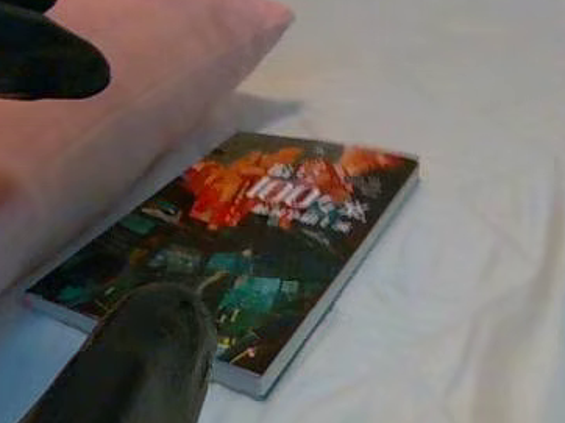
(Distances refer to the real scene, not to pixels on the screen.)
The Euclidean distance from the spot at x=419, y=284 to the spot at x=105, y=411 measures 28 centimeters.
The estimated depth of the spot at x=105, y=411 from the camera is 7 centimeters.
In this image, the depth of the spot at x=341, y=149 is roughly 44 centimeters.
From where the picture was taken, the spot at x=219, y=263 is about 35 centimeters away.
